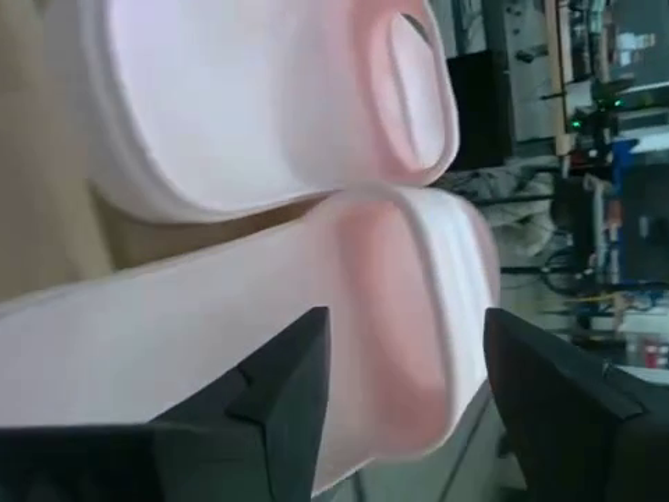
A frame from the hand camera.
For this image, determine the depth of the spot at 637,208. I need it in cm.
252.4

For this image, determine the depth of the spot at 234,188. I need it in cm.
14.7

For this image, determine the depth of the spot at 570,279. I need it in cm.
272.1

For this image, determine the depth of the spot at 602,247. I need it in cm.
267.5

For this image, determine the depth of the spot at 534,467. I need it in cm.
8.0

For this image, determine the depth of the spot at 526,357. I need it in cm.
8.2

